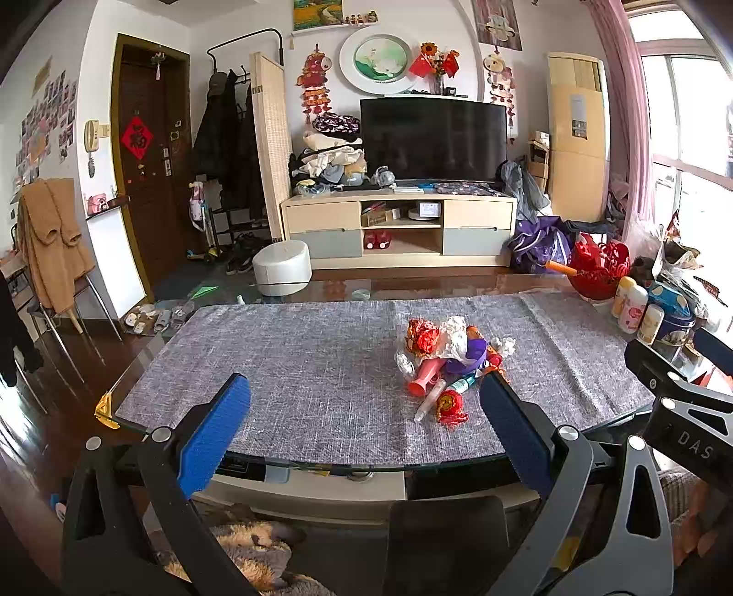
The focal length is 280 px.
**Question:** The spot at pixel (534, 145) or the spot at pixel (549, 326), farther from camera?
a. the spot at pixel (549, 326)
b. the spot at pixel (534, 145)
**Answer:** b

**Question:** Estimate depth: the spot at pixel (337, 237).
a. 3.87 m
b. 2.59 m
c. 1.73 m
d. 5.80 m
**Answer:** c

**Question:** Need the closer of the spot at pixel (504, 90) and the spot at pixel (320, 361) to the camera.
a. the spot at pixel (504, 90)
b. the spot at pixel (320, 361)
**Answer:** b

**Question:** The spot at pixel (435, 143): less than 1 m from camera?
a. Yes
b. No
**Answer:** b

